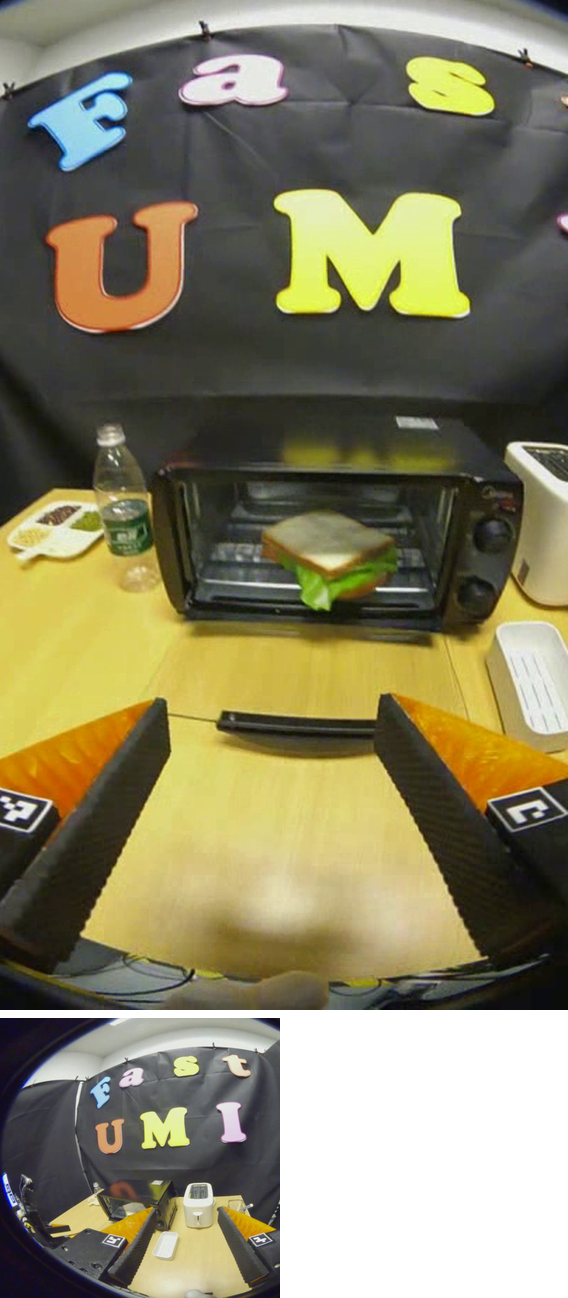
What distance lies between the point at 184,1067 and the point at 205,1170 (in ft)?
2.92

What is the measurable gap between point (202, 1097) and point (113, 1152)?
2.789 feet

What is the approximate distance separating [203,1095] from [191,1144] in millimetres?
397

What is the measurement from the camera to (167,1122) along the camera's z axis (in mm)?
818

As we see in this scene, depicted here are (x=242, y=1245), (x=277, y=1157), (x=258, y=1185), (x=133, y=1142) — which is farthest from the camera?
(x=133, y=1142)

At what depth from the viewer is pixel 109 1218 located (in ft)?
1.94

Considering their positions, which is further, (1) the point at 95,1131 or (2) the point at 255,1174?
(1) the point at 95,1131

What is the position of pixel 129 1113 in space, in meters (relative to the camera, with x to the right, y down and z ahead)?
(-0.108, -0.399, 0.961)

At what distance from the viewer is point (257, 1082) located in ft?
1.30

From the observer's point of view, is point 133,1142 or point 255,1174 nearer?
point 255,1174

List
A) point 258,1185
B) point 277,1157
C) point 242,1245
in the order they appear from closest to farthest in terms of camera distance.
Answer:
point 242,1245, point 277,1157, point 258,1185

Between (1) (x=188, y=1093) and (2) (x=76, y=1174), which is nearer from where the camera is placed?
(1) (x=188, y=1093)

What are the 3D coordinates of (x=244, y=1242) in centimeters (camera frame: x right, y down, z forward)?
(6.3, 6.8, 4.3)

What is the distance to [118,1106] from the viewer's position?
0.99 metres

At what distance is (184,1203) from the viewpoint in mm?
427

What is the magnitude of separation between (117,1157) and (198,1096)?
2.703ft

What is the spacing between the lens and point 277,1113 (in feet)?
1.21

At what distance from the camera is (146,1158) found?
0.94m

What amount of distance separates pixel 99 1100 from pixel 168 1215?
117.9cm

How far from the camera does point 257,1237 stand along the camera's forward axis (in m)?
0.04

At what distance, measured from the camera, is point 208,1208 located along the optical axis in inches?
15.03

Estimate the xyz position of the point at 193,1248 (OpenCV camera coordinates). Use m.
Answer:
(0.157, 0.380, 0.313)

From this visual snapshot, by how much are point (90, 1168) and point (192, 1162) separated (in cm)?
103.0
